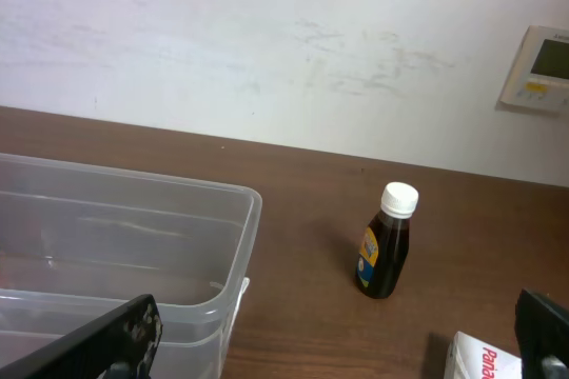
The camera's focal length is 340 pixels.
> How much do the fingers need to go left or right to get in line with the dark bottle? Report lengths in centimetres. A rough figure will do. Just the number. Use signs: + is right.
+5
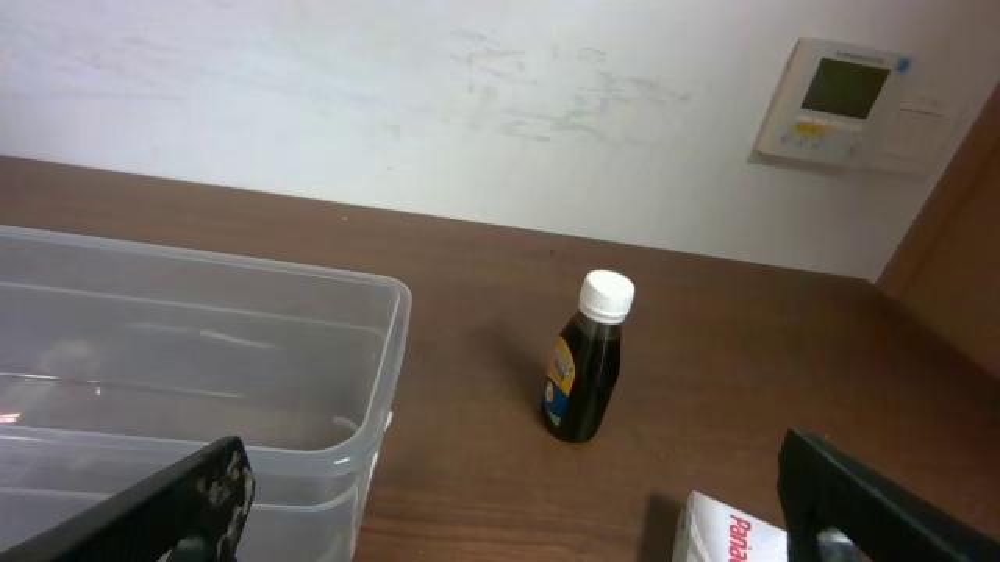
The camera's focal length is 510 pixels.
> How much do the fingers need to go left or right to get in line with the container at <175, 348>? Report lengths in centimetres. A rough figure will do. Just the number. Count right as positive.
-19
